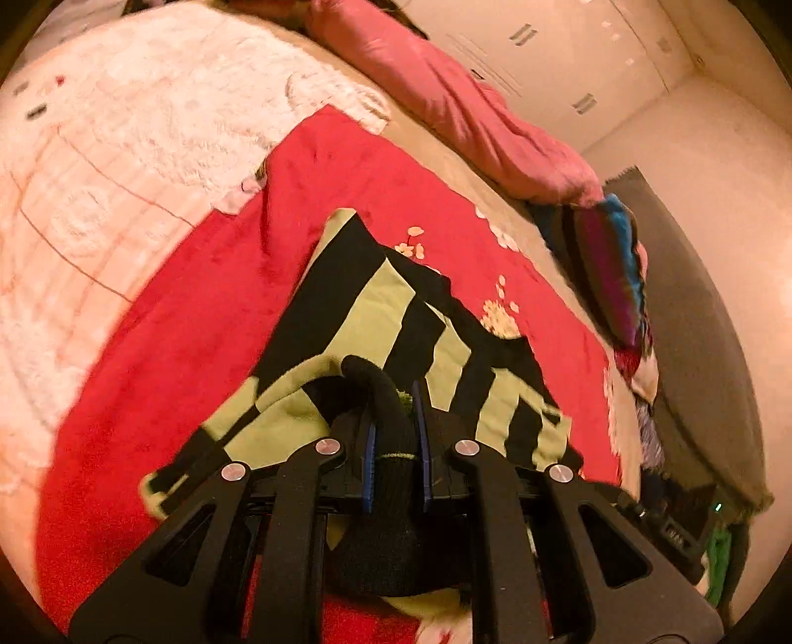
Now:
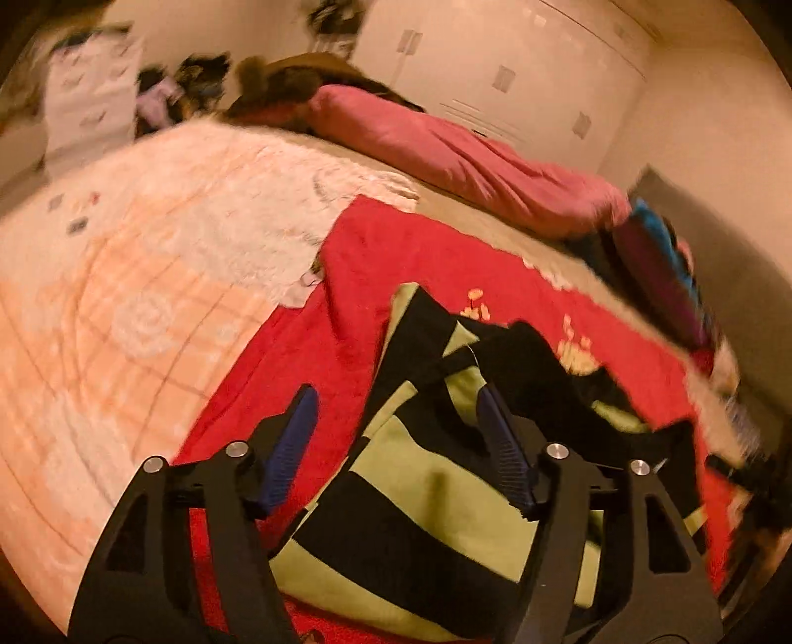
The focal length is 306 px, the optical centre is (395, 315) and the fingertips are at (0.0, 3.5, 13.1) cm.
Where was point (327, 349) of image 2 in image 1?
[251, 262]
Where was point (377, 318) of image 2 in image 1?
[308, 237]
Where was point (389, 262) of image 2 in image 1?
[336, 181]
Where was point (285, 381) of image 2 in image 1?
[206, 291]
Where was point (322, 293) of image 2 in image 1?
[260, 201]
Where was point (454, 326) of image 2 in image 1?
[382, 261]
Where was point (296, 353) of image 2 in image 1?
[221, 263]
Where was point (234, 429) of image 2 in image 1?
[150, 336]
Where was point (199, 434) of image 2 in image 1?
[118, 339]
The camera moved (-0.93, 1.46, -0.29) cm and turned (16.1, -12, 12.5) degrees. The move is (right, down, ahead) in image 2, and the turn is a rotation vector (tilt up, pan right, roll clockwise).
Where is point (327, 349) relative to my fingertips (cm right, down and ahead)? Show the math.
Match in image 1: (251, 262)
Lens distortion: too large to triangulate
Depth by eye ~ 22.7 cm
Right of the camera ~ -5.2 cm
Down from the camera ~ 2.6 cm
Offset = (right, down, depth) - fingertips = (-5.2, 2.6, 22.7) - (0.0, 3.5, 13.1) = (-5.2, -0.9, 9.6) cm
Would the fingertips close on that exact spot? no
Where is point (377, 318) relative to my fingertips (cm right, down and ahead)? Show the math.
Match in image 1: (308, 237)
Lens distortion: too large to triangulate
Depth by eye ~ 25.9 cm
Right of the camera = (x - centre x) * depth / focal length = (377 - 395) * 25.9 / 306 = -1.5 cm
Down from the camera = (y - centre y) * depth / focal length = (318 - 315) * 25.9 / 306 = 0.3 cm
Offset = (right, down, depth) - fingertips = (-1.5, 0.3, 25.9) - (0.0, 3.5, 13.1) = (-1.5, -3.2, 12.8) cm
Would the fingertips close on that exact spot? no
